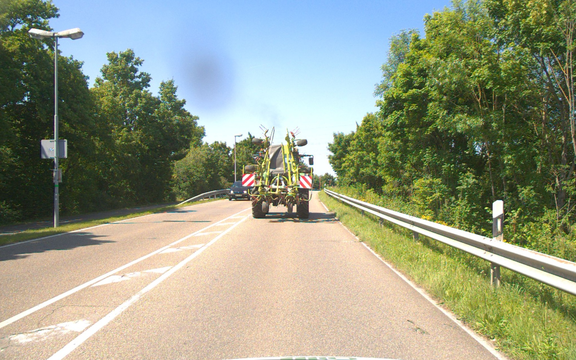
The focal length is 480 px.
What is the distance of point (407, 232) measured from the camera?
12.1 meters

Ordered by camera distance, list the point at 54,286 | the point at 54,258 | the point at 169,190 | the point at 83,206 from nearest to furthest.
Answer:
the point at 54,286 → the point at 54,258 → the point at 83,206 → the point at 169,190

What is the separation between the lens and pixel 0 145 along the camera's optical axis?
2080 cm

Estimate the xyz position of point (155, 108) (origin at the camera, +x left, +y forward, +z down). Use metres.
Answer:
(10.69, 37.83, -5.13)

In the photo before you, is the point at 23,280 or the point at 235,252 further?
the point at 235,252

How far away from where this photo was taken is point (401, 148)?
23339 millimetres

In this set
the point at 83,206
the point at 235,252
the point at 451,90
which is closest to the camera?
the point at 235,252

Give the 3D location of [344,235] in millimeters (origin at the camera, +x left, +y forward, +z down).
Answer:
(-1421, 13261, 1539)

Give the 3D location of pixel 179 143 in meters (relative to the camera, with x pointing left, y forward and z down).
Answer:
(9.20, 39.23, -2.56)

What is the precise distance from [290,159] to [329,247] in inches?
286

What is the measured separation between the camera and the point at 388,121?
22.8 meters

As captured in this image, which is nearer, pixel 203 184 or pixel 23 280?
pixel 23 280

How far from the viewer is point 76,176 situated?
91.6 feet

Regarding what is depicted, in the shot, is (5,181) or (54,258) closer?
(54,258)

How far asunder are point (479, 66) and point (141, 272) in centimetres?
1406

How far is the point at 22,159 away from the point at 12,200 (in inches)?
88.7

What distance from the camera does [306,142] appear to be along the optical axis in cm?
1805

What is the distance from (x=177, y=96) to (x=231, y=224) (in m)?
25.9

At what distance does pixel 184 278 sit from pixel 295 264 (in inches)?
86.1

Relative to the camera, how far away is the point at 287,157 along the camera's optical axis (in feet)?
58.1

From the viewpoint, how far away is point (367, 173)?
48364 mm

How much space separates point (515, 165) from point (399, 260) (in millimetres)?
10593

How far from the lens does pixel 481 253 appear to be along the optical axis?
683cm
